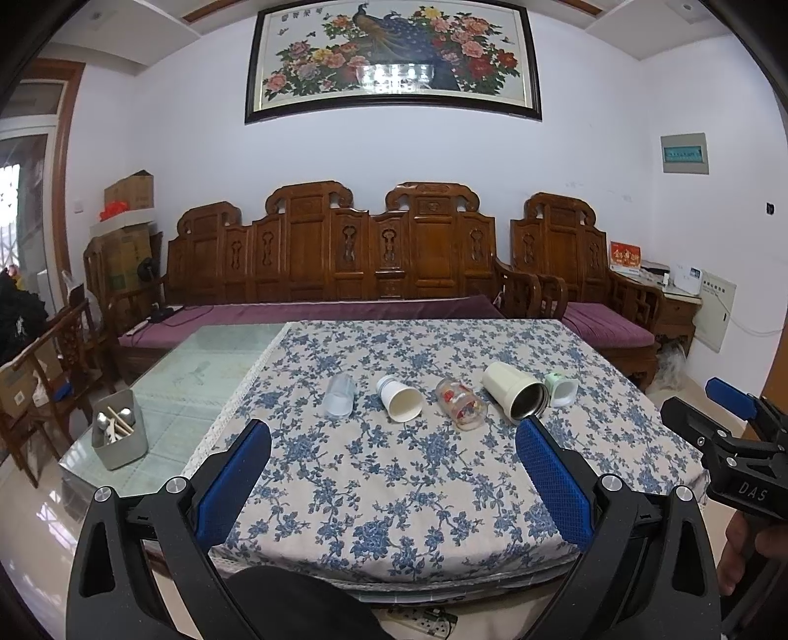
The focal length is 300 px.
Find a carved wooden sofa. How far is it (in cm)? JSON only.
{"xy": [335, 256], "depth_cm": 163.2}
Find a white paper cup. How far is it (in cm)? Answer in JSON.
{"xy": [400, 399], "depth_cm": 53.8}
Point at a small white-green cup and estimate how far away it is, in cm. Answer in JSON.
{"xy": [563, 388], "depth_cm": 55.7}
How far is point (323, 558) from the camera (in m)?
0.29
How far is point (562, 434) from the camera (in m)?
0.49
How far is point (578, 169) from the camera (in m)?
1.45
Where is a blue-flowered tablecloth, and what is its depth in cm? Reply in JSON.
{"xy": [394, 493], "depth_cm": 39.7}
